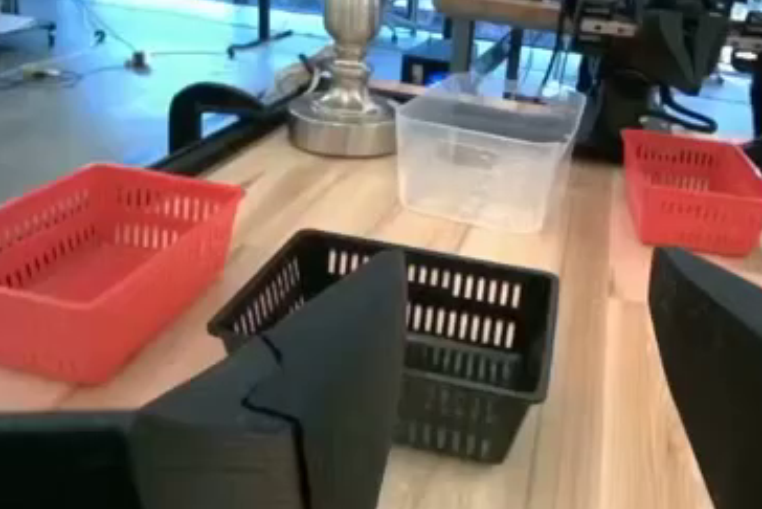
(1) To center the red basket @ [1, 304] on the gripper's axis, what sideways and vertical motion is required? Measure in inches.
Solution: left: 9.2 and down: 4.7
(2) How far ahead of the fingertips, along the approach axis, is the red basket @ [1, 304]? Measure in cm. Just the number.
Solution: 18.3
